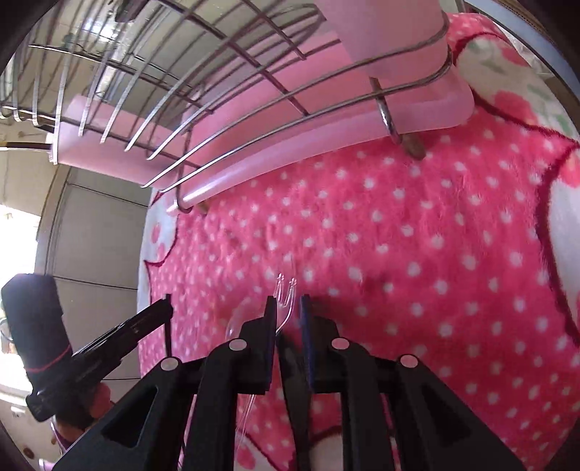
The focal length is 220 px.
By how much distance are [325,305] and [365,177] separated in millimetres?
77

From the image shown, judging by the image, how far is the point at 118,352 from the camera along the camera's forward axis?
4.40 inches

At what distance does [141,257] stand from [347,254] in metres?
0.32

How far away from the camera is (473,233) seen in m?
0.08

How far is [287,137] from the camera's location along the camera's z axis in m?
0.11

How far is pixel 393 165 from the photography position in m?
0.11

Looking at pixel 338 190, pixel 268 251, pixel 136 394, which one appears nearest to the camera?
pixel 136 394

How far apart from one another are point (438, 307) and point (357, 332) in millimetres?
44

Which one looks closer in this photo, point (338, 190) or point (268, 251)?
point (338, 190)

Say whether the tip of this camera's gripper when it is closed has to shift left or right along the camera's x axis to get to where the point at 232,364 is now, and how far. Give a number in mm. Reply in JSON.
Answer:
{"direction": "left", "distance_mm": 21}

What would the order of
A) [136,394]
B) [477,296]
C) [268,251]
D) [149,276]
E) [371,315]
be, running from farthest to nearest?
[149,276]
[268,251]
[371,315]
[477,296]
[136,394]

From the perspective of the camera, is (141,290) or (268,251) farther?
(141,290)

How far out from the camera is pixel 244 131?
5.27 inches

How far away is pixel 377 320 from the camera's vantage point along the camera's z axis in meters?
0.10

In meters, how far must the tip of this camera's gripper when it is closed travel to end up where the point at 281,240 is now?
0.04

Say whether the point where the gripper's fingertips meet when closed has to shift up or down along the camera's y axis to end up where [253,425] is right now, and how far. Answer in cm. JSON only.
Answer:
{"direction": "down", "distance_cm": 10.2}

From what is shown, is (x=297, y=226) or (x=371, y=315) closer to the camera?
(x=371, y=315)

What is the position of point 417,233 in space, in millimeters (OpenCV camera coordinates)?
(64, -7, 98)

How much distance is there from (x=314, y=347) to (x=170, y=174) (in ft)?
0.60

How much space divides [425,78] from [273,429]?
226 mm

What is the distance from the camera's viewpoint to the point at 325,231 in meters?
0.13

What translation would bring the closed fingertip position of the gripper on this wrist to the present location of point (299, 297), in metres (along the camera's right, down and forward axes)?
(0.005, -0.007, 0.002)

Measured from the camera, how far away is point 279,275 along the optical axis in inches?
5.60

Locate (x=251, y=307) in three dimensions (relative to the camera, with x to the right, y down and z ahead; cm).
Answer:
(-2.6, 4.3, 15.2)

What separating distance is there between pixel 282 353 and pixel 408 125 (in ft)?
0.47

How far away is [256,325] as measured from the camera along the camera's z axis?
9.4cm

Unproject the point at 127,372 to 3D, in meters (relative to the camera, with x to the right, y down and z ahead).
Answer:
(-0.626, 0.485, 0.589)
